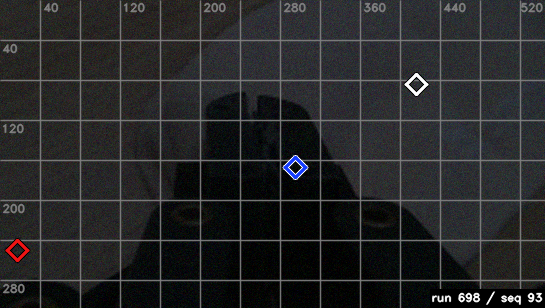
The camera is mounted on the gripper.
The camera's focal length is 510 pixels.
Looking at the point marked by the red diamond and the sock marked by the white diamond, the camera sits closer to the point marked by the red diamond.
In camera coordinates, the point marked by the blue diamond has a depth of 8.1cm.
